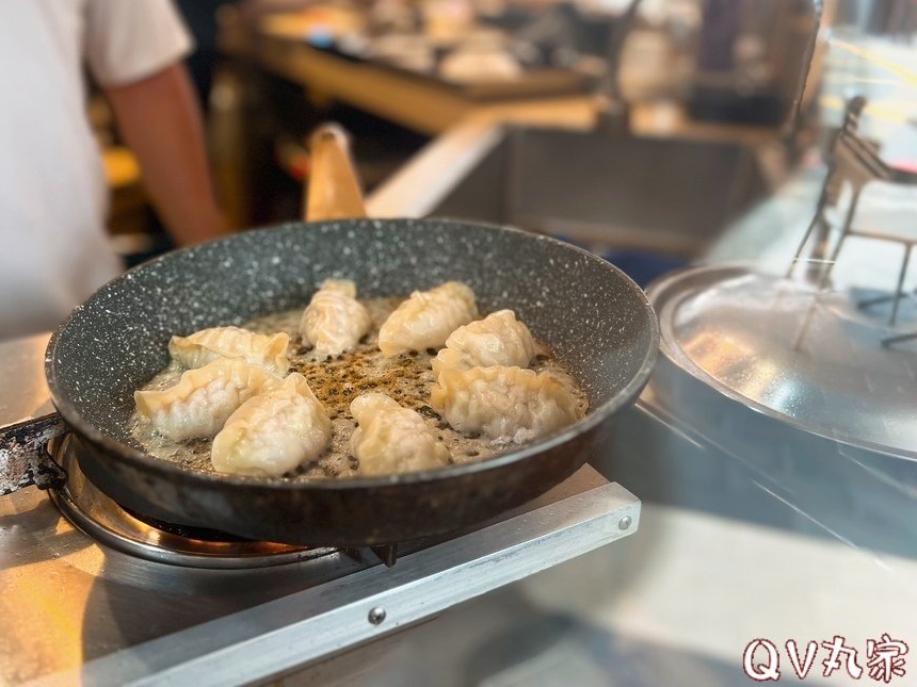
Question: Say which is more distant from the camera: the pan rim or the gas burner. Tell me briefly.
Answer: The gas burner, by depth.

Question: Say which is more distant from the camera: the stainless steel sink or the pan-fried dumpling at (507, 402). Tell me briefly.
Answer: The stainless steel sink, by depth.

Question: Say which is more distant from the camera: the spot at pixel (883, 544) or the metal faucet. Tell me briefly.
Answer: The metal faucet, by depth.

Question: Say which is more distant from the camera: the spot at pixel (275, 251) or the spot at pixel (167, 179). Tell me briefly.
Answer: The spot at pixel (167, 179), by depth.

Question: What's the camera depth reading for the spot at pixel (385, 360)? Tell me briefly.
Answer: Its depth is about 60.5 centimeters.

